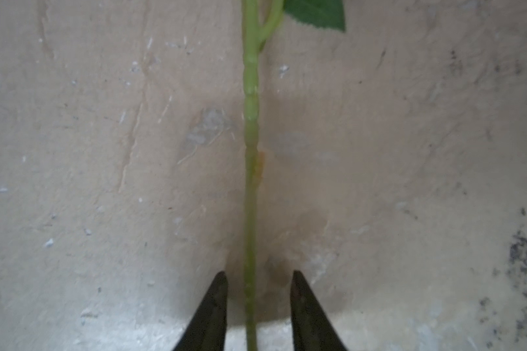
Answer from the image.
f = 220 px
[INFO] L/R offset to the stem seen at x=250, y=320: 0.4 cm to the left
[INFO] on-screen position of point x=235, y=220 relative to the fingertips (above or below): above
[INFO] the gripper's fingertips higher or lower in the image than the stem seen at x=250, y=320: higher
